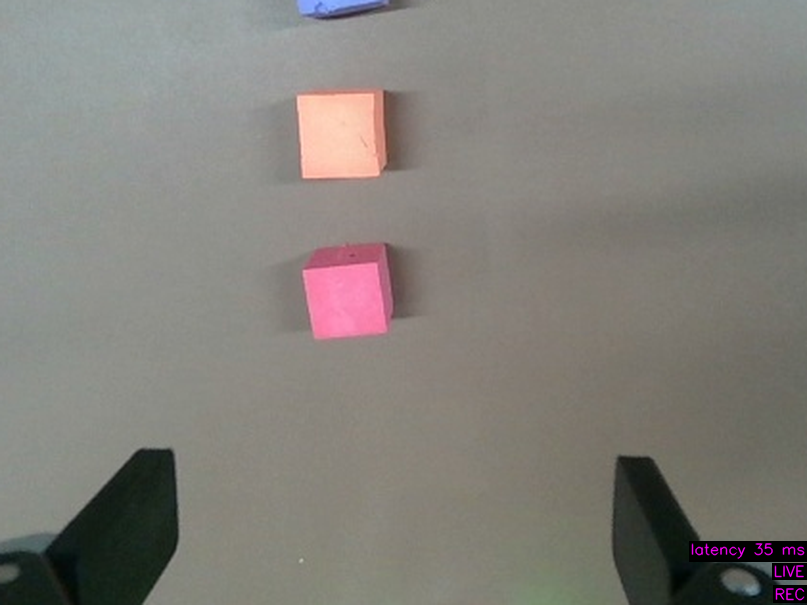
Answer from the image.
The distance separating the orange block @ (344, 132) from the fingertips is 0.42 m.
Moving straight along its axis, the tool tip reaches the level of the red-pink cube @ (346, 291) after 0.42 m.
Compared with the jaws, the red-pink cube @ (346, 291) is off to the left.
